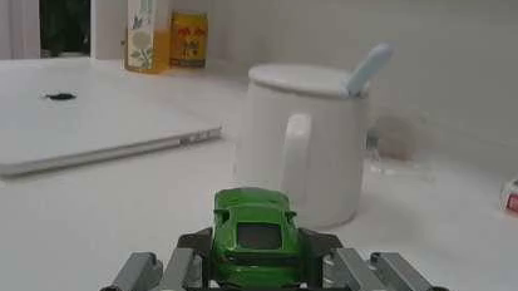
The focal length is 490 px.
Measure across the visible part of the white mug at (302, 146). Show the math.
Actual span: about 8.3 cm
Endpoints: (240, 140), (363, 152)
Span in pixels = sqrt((363 - 240)^2 + (152 - 140)^2) = 124 px
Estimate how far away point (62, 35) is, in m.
2.540
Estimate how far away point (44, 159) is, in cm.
37.3
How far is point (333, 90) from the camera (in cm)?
30.3
